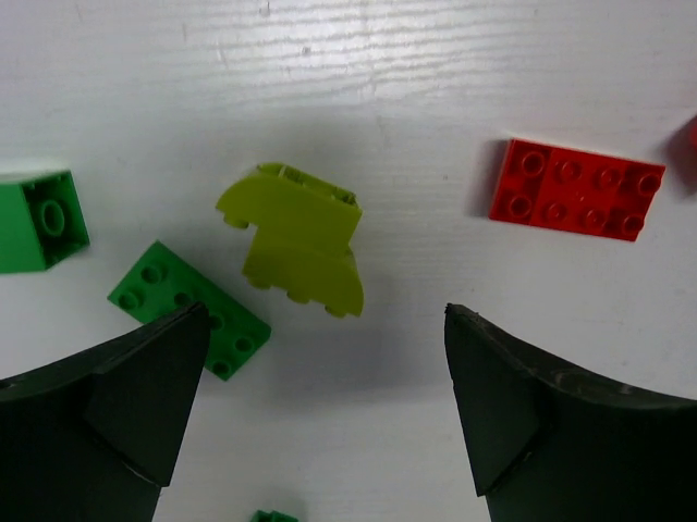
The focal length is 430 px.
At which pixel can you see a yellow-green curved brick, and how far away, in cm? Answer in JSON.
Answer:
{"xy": [294, 248], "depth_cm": 15.2}

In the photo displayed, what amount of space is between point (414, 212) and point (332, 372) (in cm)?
8.6

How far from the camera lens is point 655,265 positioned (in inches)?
7.79

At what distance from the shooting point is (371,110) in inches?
6.57

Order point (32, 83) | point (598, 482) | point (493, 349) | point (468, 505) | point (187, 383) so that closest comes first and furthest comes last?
point (598, 482), point (493, 349), point (187, 383), point (32, 83), point (468, 505)

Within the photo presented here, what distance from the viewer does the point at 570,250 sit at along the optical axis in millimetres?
193

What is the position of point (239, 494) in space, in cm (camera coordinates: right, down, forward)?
(-5.5, 12.5, 23.1)

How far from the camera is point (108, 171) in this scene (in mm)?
169

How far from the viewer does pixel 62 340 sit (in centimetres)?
19.3

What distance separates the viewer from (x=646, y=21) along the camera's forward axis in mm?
162

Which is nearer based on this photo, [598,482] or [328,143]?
[598,482]

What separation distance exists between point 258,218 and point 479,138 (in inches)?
3.75

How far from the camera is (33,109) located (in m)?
0.159

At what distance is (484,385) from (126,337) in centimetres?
9.1

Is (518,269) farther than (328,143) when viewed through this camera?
Yes

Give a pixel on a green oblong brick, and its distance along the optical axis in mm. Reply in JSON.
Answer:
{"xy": [163, 285], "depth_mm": 176}

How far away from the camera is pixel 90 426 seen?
3.16 inches

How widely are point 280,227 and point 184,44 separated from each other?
0.253 feet

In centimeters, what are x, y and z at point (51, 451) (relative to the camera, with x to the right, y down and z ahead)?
(-4.8, 3.1, 7.0)

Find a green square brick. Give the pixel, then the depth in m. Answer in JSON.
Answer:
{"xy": [38, 221], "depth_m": 0.149}
